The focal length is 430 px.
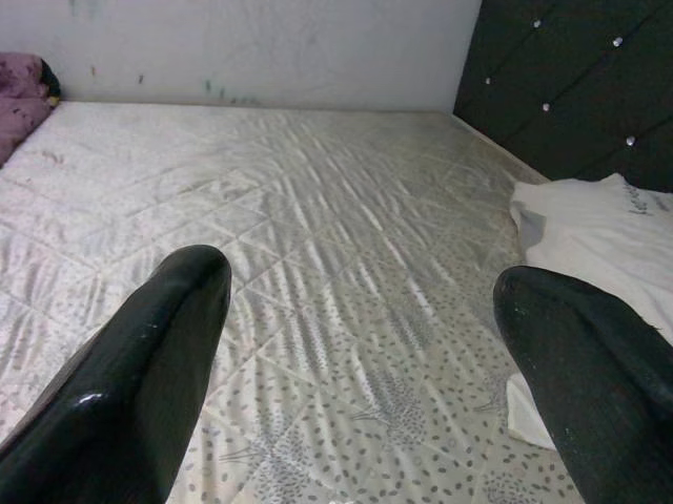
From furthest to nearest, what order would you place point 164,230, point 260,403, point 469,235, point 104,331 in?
point 469,235 → point 164,230 → point 260,403 → point 104,331

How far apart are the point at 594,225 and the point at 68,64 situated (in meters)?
1.272

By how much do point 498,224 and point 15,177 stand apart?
0.954 metres

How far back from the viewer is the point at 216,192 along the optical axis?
0.847m

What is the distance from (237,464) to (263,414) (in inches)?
2.37

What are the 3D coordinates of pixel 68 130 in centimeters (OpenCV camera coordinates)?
(-62.9, -28.0, 98.6)

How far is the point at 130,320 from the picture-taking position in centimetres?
6.9

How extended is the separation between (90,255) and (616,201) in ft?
2.774

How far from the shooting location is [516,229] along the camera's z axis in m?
0.890

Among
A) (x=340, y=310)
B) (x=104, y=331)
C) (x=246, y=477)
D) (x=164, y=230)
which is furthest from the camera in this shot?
(x=164, y=230)

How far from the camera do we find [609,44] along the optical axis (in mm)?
947

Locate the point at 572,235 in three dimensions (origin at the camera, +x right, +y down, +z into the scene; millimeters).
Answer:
(347, -23, 635)

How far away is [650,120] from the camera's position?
880 millimetres

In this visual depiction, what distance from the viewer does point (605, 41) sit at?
954mm

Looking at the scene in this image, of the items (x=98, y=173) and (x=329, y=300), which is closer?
(x=329, y=300)

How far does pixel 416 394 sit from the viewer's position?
516 millimetres

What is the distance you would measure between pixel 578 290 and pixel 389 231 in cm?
73.9

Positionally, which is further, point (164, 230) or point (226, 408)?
point (164, 230)

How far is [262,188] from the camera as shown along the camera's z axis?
34.81 inches

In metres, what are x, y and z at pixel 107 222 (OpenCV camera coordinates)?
(-0.393, -0.049, 0.720)

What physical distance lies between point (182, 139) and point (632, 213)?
940 millimetres

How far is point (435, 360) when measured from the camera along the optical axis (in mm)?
564
